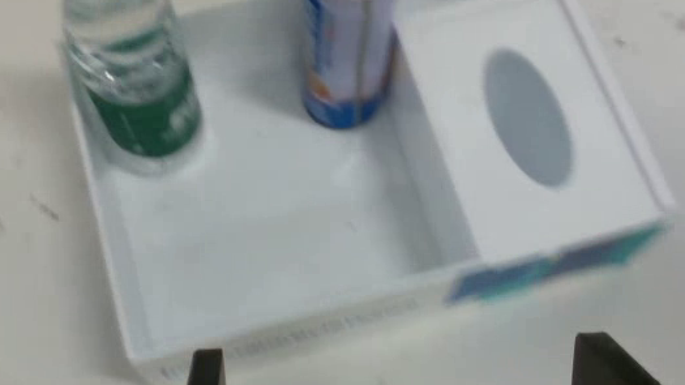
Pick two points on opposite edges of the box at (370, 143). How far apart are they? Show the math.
Actual size ≈ 29.9 cm
Edge pixels: (91, 204), (619, 89)
Size in the image = √((619 - 91)² + (204 - 89)²) = 540 px
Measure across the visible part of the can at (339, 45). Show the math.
Actual size ≈ 5.5 cm
Edge pixels: (304, 45), (395, 45)
Size in the image = 395 - 304 = 91 px
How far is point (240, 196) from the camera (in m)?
0.513
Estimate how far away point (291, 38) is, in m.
0.517
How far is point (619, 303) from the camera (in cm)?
48.4
